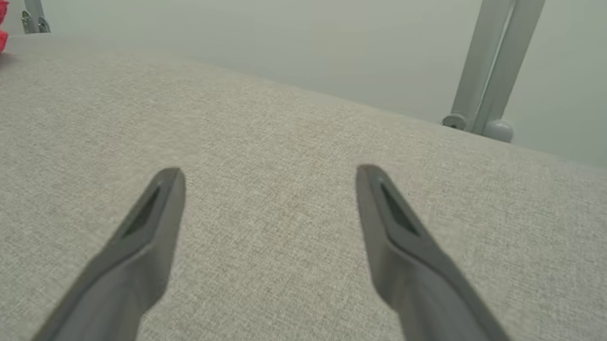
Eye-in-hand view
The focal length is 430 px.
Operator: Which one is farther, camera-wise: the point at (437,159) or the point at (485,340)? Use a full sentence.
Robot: From the camera's viewpoint, the farther of the point at (437,159) and the point at (485,340) is the point at (437,159).
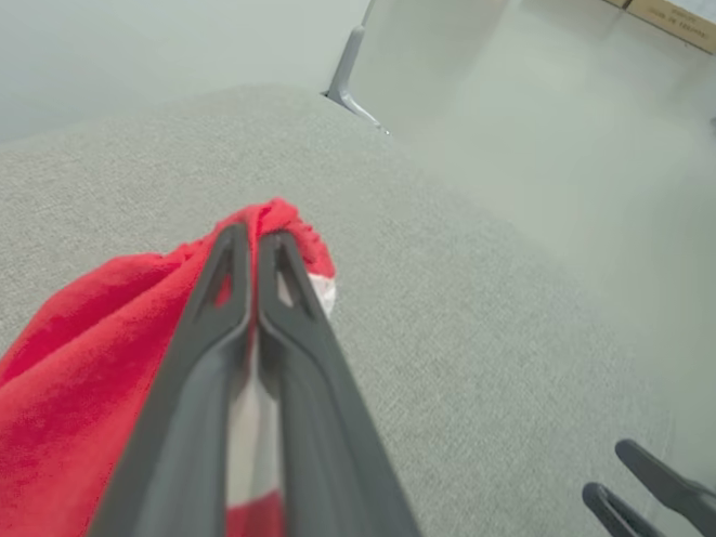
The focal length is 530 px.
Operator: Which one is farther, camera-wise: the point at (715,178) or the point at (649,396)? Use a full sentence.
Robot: From the camera's viewpoint, the farther of the point at (715,178) and the point at (649,396) is the point at (715,178).
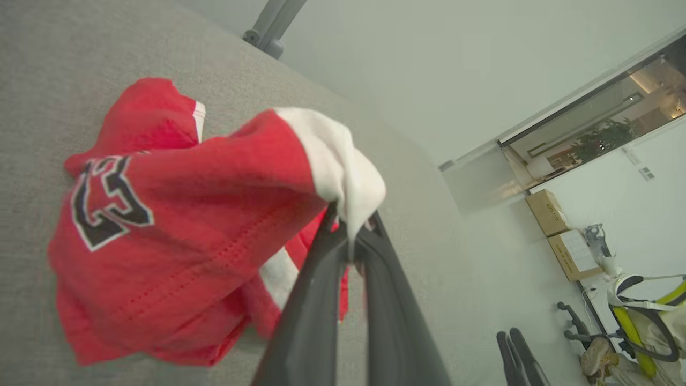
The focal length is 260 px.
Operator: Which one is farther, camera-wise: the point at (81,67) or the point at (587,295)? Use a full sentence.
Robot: From the camera's viewpoint, the farther of the point at (81,67) and the point at (587,295) is the point at (587,295).
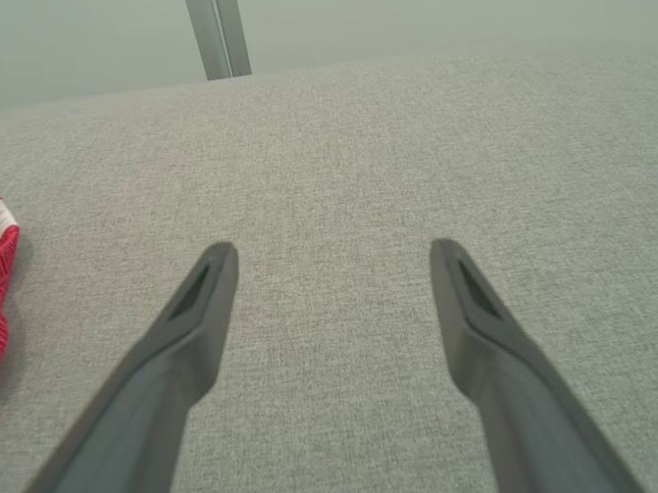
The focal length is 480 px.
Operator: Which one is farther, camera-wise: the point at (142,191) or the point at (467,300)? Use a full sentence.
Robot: From the camera's viewpoint, the farther of the point at (142,191) and the point at (467,300) is the point at (142,191).
